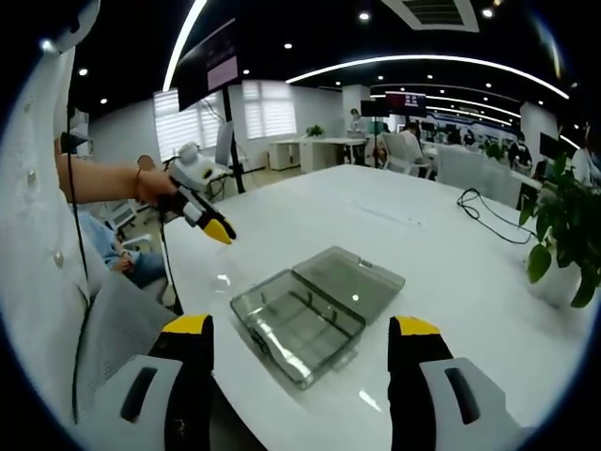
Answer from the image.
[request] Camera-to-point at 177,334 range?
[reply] About 0.09 m
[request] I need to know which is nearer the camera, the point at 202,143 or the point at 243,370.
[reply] The point at 243,370
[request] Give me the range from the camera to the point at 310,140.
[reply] About 3.88 m
